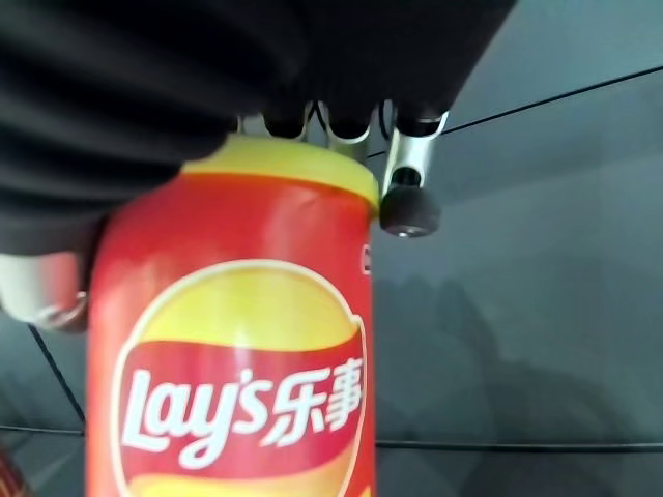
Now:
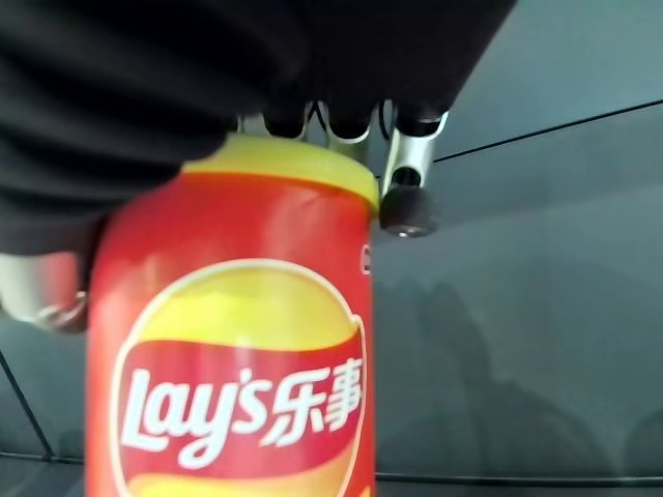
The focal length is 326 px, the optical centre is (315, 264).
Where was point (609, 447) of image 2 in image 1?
[624, 416]
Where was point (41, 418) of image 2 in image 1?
[79, 396]
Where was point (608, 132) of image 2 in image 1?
out of view
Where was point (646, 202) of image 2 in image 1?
out of view
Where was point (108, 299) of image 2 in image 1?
on the gripper
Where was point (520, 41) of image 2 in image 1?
out of view
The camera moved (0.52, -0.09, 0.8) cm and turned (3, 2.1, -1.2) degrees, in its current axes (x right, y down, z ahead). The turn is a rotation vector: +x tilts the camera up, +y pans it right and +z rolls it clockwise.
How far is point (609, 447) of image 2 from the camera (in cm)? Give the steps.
Match in image 1: (624, 416)
Lens distortion: small
With the camera's turn undone = (624, 416) rotated by (-3, -2.1, 1.2) degrees = (606, 438)
Disparity in y = 438 − 447 = -9 px, too small to triangulate
Depth by eye ≈ 18.6 cm
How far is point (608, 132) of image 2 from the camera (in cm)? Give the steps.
Match in image 1: out of view, so can't triangulate
Depth by eye ≈ 14.4 cm
